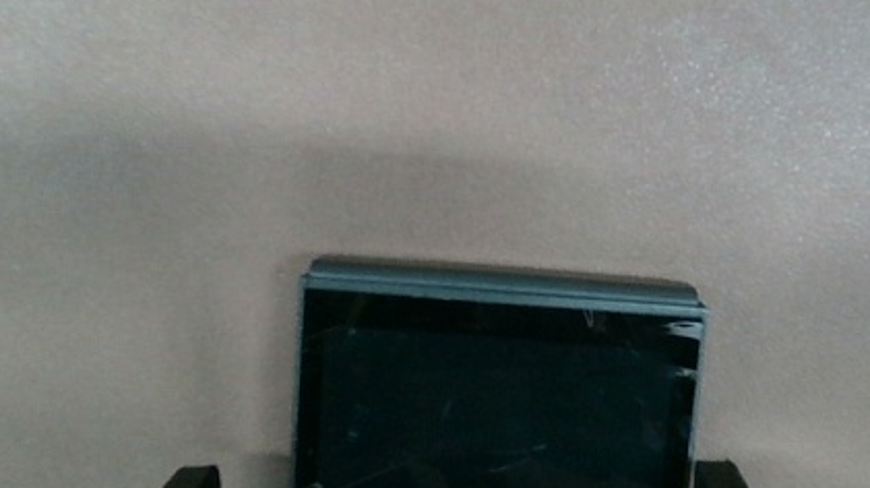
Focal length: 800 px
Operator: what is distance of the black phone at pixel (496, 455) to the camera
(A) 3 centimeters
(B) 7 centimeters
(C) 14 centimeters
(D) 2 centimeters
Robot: C
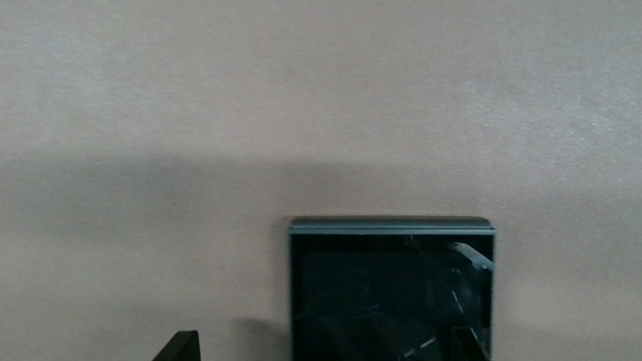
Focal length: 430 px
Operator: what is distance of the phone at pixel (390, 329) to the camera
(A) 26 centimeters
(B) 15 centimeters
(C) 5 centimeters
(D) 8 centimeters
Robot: B
